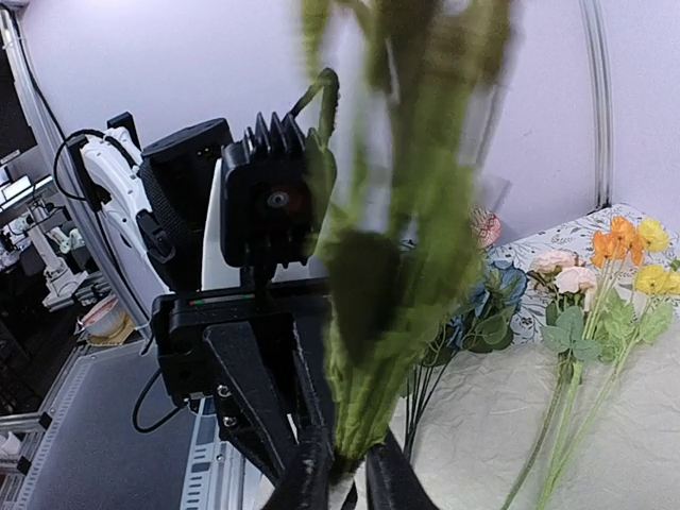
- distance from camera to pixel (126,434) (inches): 17.7
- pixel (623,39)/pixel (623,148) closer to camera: pixel (623,39)
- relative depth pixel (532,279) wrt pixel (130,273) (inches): -5.2
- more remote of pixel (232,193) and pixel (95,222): pixel (95,222)
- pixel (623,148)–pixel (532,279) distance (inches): 15.4
